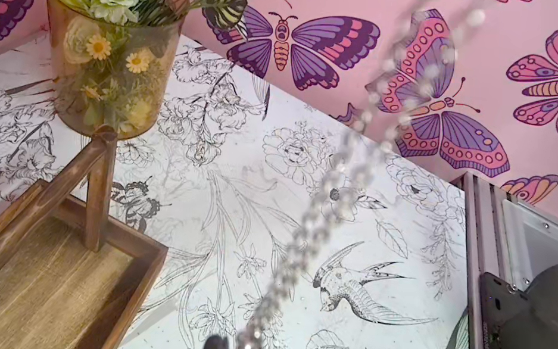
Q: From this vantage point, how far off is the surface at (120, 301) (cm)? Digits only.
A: 38.3
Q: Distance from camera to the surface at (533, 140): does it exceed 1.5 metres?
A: No.
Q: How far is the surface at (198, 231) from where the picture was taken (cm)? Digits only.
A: 46.8
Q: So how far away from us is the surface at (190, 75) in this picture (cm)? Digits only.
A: 65.5
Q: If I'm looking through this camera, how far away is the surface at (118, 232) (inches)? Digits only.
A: 15.6
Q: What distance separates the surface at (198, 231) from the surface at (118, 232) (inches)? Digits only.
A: 3.9
